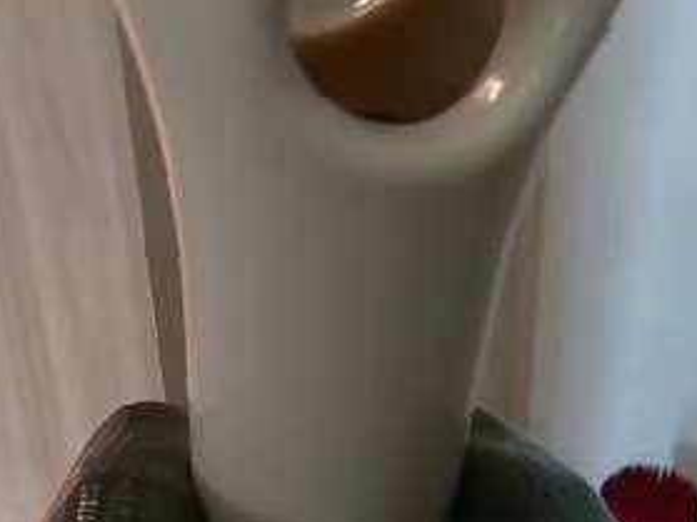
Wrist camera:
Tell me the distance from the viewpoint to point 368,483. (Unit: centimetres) About 7.1 centimetres
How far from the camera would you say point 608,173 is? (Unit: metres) About 0.873 metres
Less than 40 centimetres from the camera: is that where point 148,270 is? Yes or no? No
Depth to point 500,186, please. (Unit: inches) About 2.5 inches
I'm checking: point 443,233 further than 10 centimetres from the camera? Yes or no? No
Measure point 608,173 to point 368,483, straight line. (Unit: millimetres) About 832 millimetres
